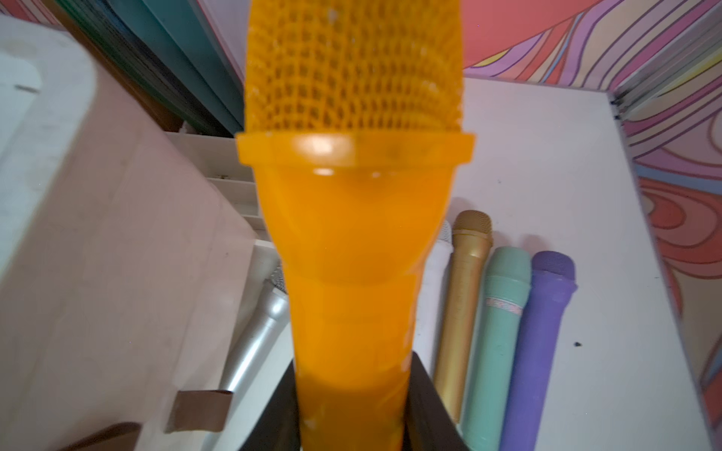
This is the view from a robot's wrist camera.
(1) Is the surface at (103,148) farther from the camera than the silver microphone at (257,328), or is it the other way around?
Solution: The silver microphone at (257,328).
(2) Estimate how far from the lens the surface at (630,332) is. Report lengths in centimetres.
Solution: 31 cm.
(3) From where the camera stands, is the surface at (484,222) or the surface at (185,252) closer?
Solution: The surface at (185,252).
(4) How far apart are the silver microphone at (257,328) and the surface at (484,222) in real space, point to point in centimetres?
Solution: 28 cm.
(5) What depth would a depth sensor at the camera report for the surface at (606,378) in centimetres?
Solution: 29 cm.
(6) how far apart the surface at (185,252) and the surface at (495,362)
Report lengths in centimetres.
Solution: 30 cm.
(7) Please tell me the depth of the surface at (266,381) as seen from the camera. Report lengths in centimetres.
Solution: 28 cm.
